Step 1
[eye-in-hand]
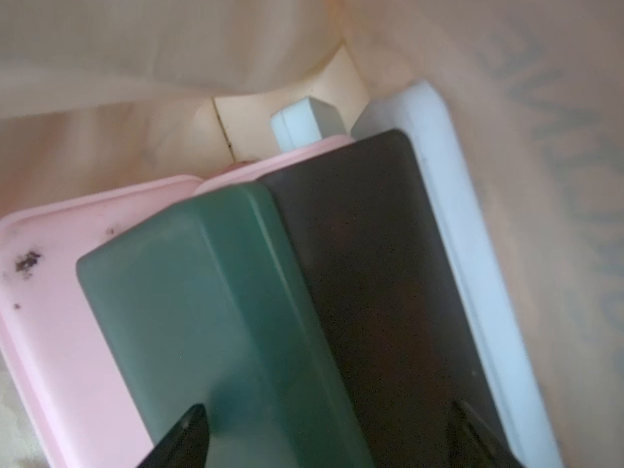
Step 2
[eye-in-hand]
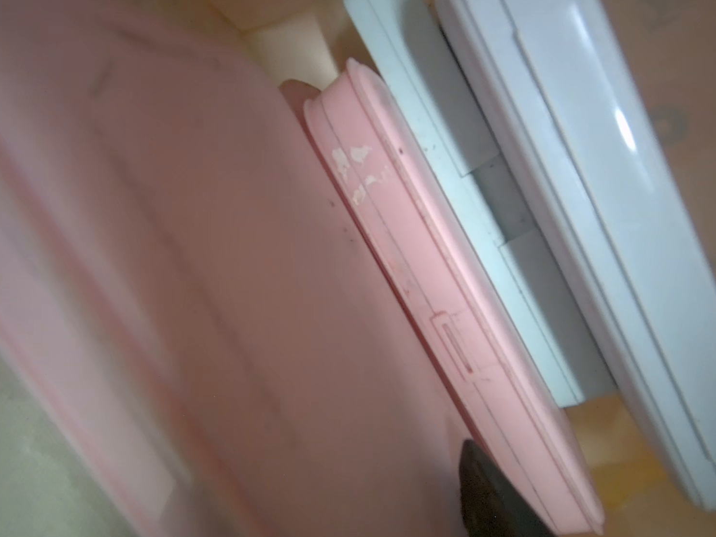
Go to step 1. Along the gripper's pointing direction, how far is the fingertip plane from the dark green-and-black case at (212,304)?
The dark green-and-black case at (212,304): 0.9 cm.
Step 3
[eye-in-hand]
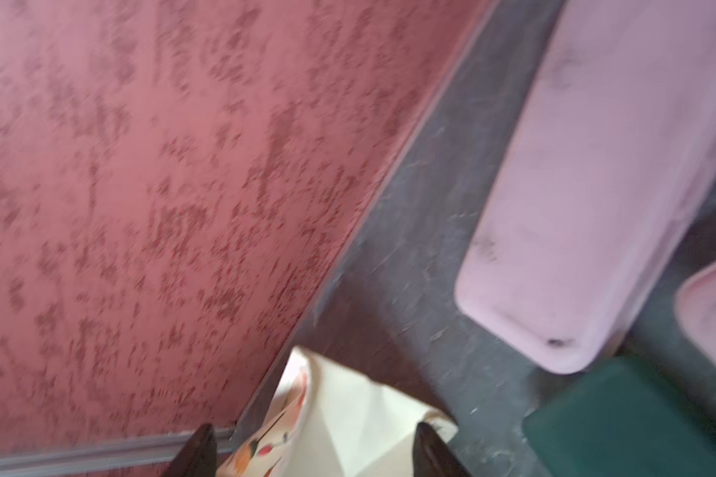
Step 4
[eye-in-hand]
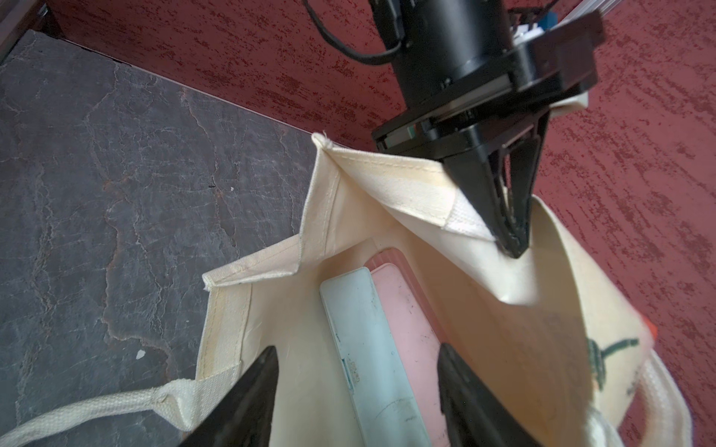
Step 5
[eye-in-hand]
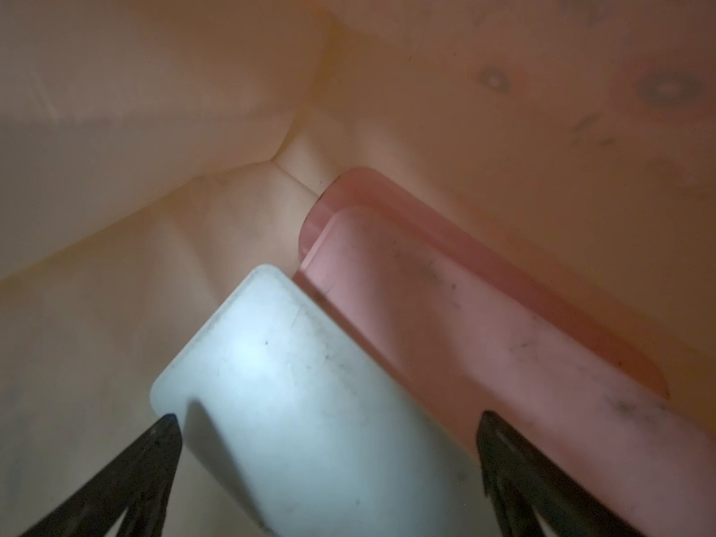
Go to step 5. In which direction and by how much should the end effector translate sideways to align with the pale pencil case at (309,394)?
My estimate is 0.6 cm left.
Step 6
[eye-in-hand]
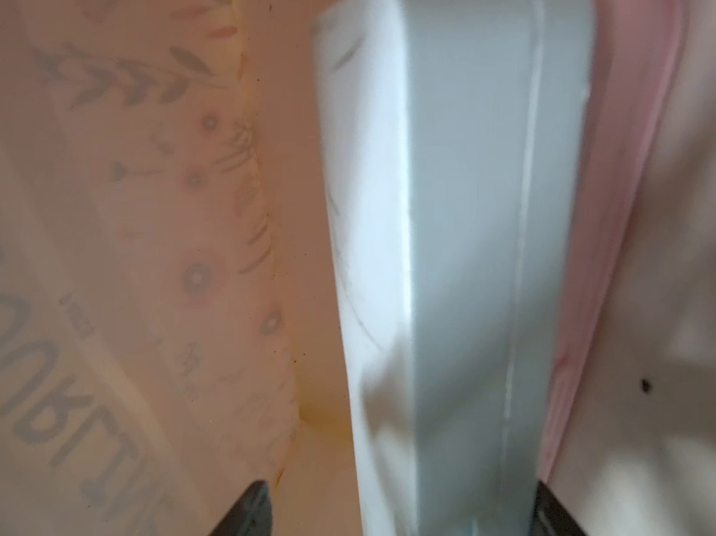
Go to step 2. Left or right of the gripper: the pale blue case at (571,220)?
Looks like right.
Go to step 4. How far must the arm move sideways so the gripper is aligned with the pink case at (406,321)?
6.4 cm right to line up with the pink case at (406,321).
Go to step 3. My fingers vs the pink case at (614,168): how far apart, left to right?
16.0 cm right.
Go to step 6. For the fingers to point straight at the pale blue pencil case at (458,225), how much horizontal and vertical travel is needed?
It needs 0.9 cm right and 6.7 cm up.
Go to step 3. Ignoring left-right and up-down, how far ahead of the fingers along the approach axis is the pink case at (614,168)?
Something like 11.7 cm.
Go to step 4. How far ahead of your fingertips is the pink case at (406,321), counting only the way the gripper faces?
Roughly 16.5 cm.
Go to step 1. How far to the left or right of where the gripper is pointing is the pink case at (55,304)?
9.8 cm left to line up with the pink case at (55,304).
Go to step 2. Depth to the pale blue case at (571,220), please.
Its depth is about 7.8 cm.
